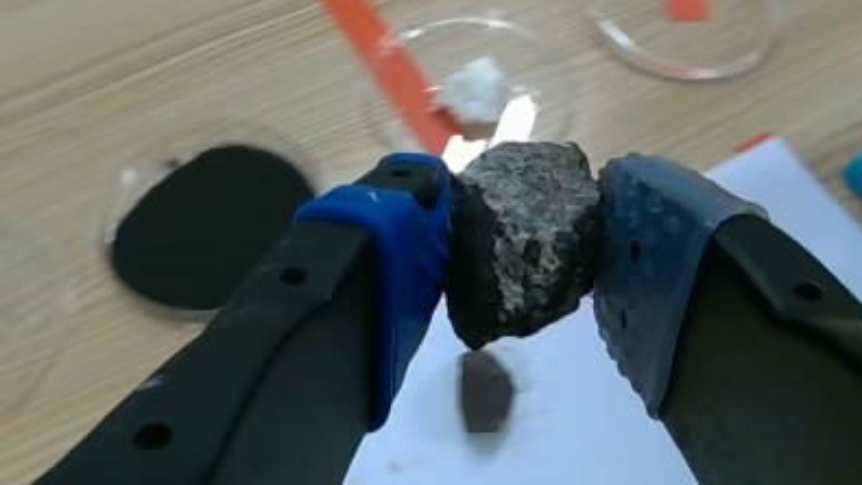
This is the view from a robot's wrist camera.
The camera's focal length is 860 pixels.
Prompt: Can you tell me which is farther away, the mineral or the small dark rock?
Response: the small dark rock

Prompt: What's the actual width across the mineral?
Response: 24 millimetres

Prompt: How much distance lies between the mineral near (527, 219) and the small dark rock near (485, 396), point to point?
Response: 157 millimetres

